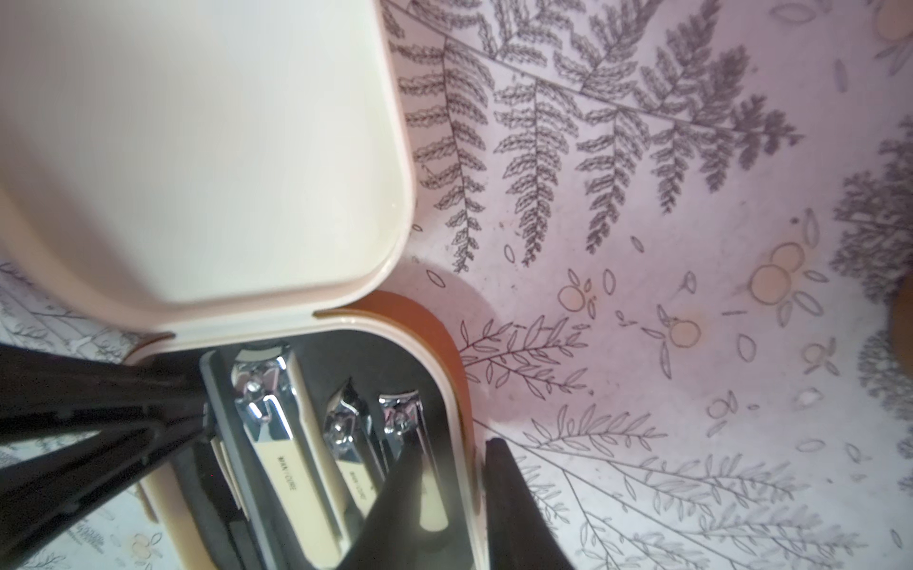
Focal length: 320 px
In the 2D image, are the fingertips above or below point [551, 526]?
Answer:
The fingertips appear above point [551, 526] in the 2D image.
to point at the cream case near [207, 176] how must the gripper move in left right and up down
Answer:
Jog 5.9 centimetres left and 7.4 centimetres up.
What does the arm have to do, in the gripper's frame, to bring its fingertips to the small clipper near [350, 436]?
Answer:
It needs 3.0 centimetres left, 0.9 centimetres up and 0.1 centimetres forward.
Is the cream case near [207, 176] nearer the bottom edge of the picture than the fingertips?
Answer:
No.
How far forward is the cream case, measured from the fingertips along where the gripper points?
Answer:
About 1.6 centimetres, forward only.
